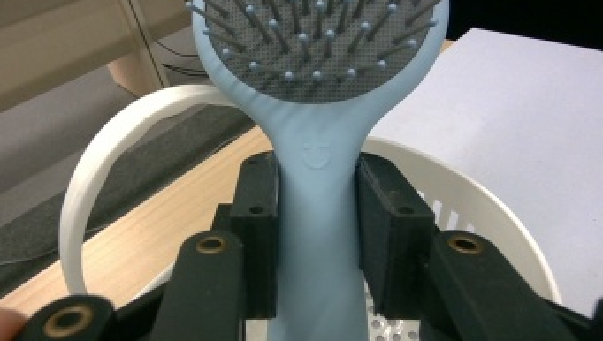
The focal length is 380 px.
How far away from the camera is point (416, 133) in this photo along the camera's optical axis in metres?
0.331

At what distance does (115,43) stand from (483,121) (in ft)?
4.438

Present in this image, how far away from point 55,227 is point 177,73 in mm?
950

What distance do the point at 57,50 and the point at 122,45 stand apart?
0.720ft

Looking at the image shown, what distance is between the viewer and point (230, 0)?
8.9 cm

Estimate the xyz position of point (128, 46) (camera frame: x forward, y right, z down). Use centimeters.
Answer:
(136.0, -63.9, -45.7)

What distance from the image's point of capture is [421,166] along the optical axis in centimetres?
16.3

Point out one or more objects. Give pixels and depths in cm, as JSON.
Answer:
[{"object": "basket", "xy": [501, 230], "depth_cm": 14.2}]

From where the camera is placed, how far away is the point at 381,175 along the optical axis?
0.297 feet

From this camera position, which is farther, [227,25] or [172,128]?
[172,128]

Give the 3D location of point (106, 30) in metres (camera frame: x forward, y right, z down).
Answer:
(1.278, -0.679, -0.488)

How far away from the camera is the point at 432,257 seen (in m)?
0.071

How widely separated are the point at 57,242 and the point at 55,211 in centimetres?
16.0

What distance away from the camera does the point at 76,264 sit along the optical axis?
9.6cm

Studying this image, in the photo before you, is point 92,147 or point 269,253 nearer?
point 269,253

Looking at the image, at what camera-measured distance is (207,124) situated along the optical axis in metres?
1.582

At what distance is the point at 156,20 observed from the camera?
1.388 metres

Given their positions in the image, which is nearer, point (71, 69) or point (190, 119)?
point (71, 69)
